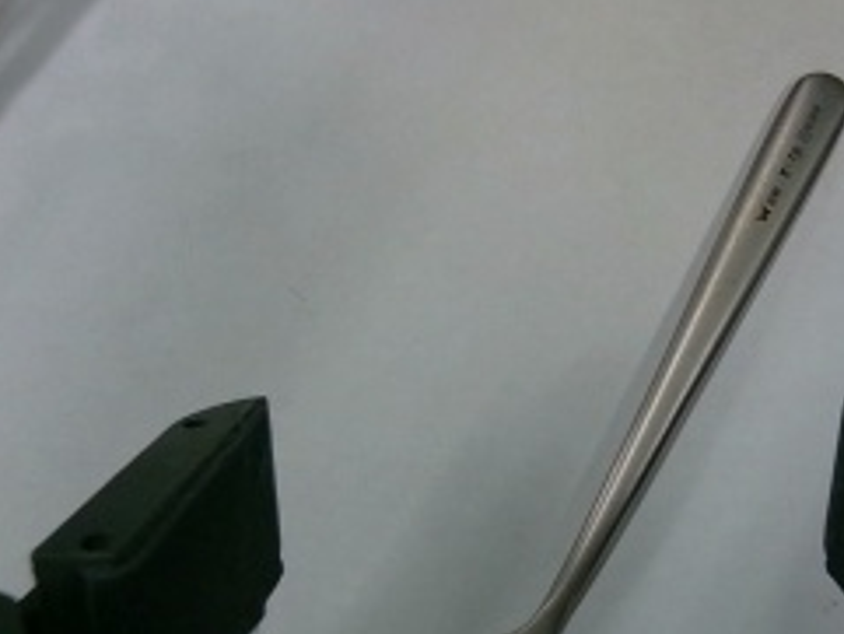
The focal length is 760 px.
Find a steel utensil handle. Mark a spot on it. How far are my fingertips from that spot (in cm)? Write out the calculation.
Where the fingertips would meet: pixel (558, 436), depth ≈ 11.4 cm
Steel utensil handle: pixel (807, 127), depth ≈ 15.9 cm
Forward = object depth - fingertip depth = 15.9 - 11.4 = 4.5 cm
Right of the fingertips ≈ 5.6 cm
Down from the fingertips ≈ -6.2 cm
Distance = sqrt(forward^2 + right^2 + down^2) = sqrt(4.5^2 + 5.6^2 + (-6.2)^2) = 9.5 cm
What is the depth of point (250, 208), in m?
0.16
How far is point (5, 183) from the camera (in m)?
0.16
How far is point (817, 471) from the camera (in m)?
0.15
